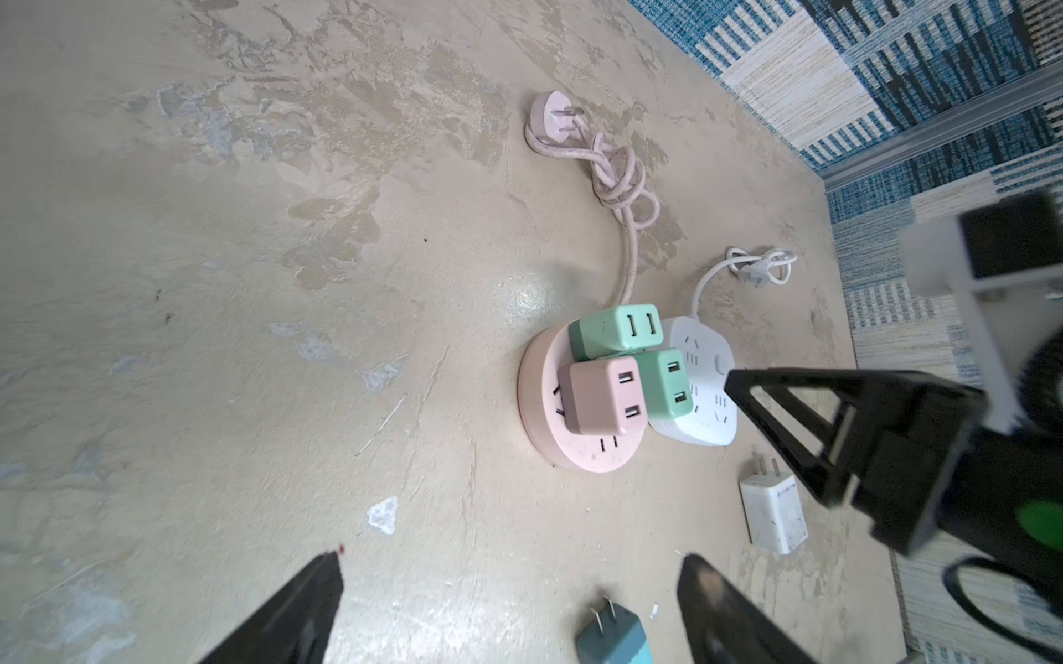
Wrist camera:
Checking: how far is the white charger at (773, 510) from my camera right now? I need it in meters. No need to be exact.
0.35m
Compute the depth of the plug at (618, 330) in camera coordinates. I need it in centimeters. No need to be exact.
22cm
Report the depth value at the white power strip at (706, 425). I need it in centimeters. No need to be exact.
32cm
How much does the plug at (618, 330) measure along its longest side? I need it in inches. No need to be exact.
2in
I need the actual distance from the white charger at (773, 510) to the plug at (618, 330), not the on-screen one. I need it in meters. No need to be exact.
0.27m
